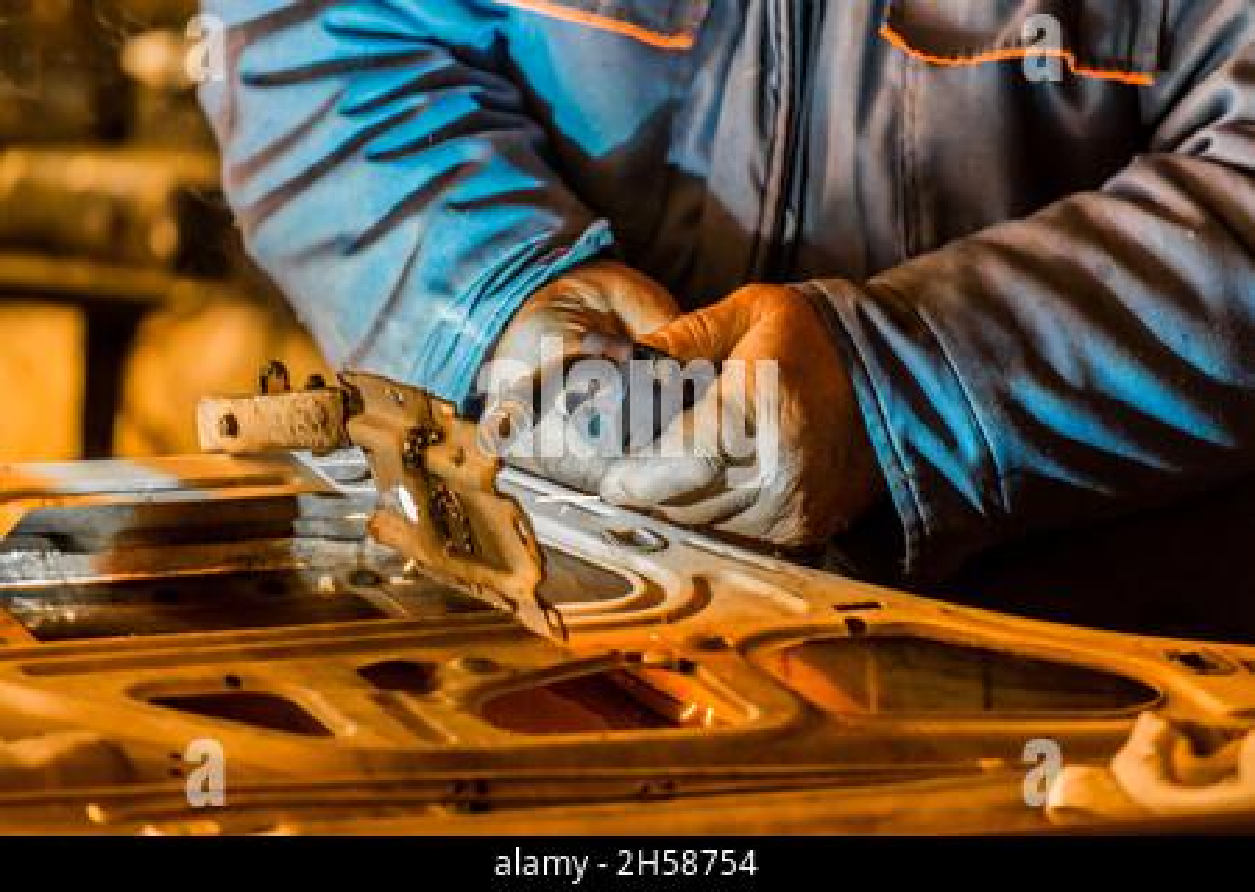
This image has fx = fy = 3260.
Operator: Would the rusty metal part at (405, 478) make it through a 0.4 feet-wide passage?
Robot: yes
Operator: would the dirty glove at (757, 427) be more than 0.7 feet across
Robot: no
